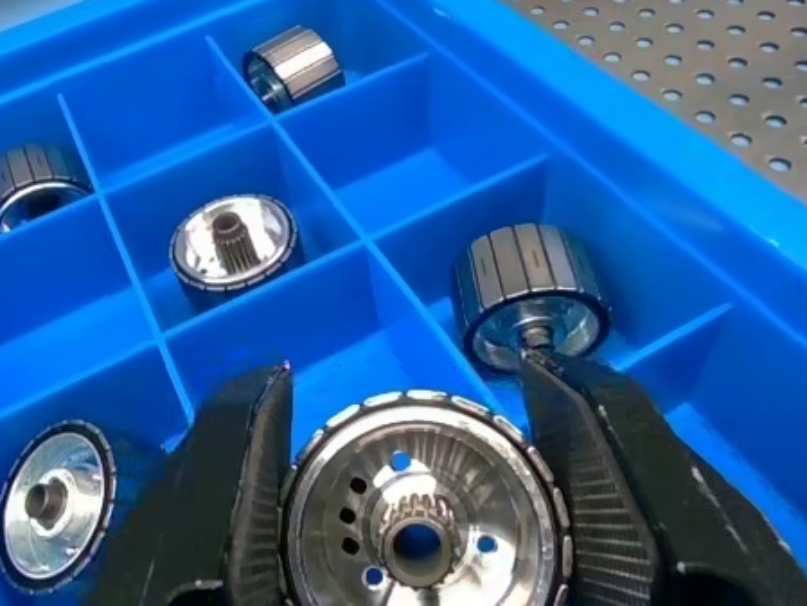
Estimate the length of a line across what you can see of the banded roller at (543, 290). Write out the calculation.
Actual span ≈ 3.1 cm
Edges: (457, 315), (594, 276)
Span in pixels = √((594 − 457)² + (315 − 276)²) = 142 px
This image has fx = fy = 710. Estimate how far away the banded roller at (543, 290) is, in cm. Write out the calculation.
Distance from the camera = focal length × actual span / span in pixels = 710 × 3.1 / 142 = 15.5 cm
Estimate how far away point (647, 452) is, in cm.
7.5
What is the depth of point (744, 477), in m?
0.149
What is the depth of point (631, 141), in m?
0.152
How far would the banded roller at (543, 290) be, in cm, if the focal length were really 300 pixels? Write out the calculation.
Distance from the camera = focal length × actual span / span in pixels = 300 × 3.1 / 142 = 6.5 cm
